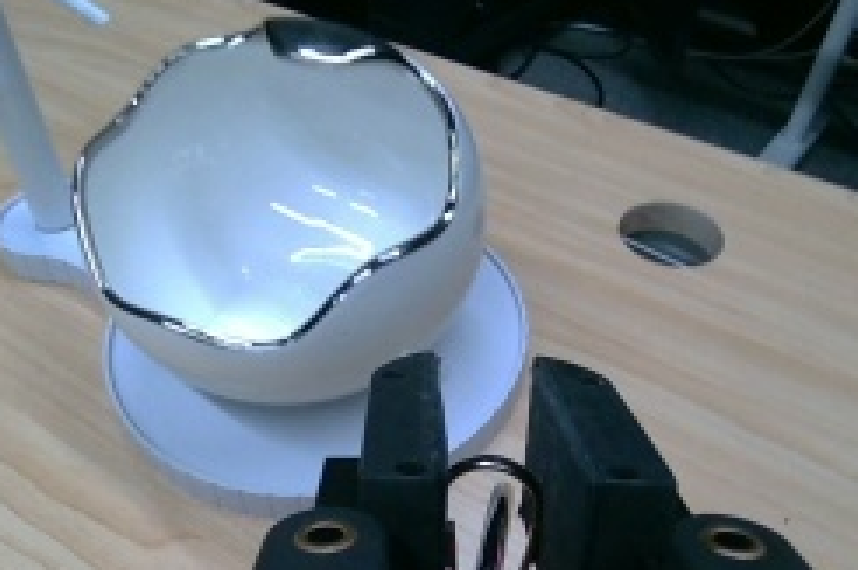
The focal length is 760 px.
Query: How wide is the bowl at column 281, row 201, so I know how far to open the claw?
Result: Approximately 13.7 centimeters.
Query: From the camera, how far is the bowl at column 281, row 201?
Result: 29.7 centimeters from the camera.
